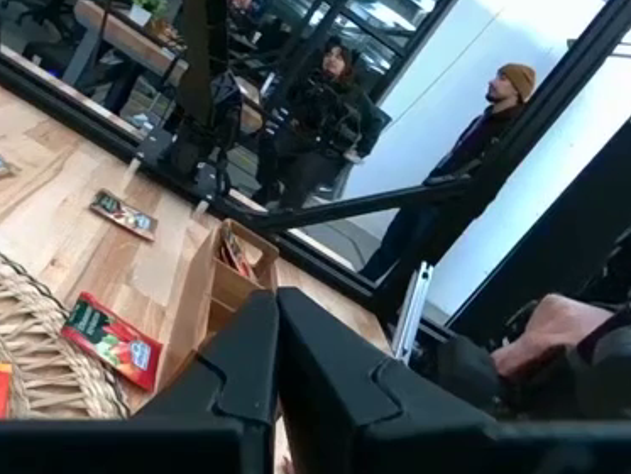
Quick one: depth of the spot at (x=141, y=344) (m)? 0.395
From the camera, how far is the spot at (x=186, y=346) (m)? 0.373
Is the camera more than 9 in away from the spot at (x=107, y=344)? yes
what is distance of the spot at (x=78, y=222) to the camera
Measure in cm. 49.3
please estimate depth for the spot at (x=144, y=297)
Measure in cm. 46.2
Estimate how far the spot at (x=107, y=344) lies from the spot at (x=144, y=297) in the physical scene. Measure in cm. 9.9
